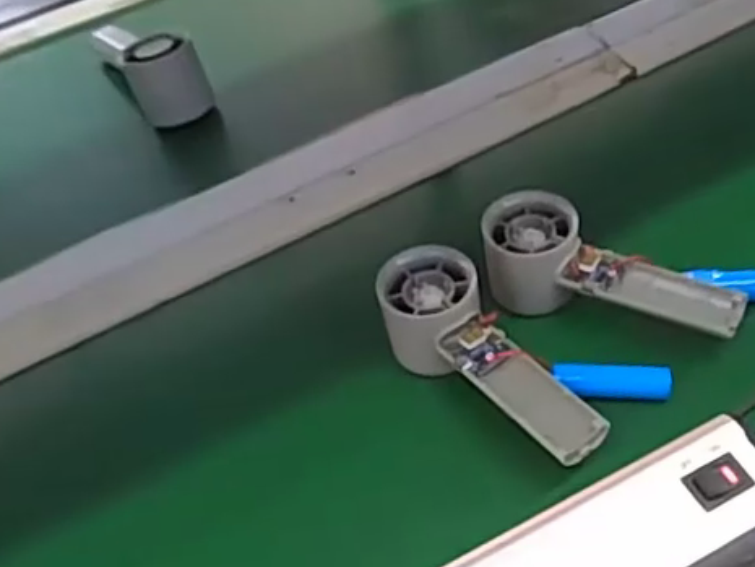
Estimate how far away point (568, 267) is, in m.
0.516
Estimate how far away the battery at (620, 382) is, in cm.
51.4
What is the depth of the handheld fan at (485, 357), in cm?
50.4
